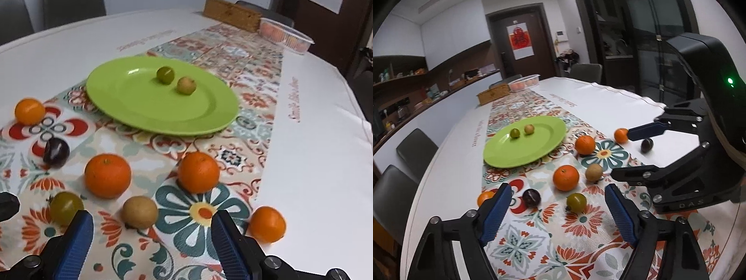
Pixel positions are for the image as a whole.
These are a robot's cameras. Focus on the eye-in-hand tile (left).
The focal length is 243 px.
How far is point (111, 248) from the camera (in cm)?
17.6
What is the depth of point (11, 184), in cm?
20.2
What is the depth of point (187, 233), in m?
0.193
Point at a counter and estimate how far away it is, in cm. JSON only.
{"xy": [325, 177], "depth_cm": 27.3}
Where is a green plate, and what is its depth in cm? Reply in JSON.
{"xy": [133, 103], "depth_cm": 32.1}
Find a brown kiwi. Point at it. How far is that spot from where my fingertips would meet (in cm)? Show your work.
Where the fingertips would meet: pixel (154, 216), depth ≈ 12.9 cm
Brown kiwi: pixel (139, 211), depth ≈ 18.0 cm
Ahead = object depth - fingertip depth = 18.0 - 12.9 = 5.1 cm
Right of the fingertips ≈ -1.1 cm
Down from the fingertips ≈ 1.1 cm
Total distance = √(ahead² + right² + down²) = √(5.1² + (-1.1)² + 1.1²) = 5.3 cm
